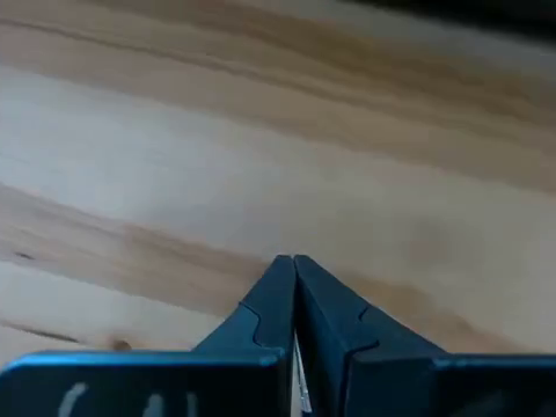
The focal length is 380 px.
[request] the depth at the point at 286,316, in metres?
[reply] 0.070 metres.
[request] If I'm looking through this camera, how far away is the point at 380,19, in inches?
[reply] 3.8 inches.
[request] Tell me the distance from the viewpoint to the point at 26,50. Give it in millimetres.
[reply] 96 millimetres.
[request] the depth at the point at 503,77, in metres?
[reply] 0.098 metres.
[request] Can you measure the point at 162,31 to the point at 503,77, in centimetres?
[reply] 8.8 centimetres.
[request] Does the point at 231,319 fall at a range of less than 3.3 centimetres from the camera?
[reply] Nope.
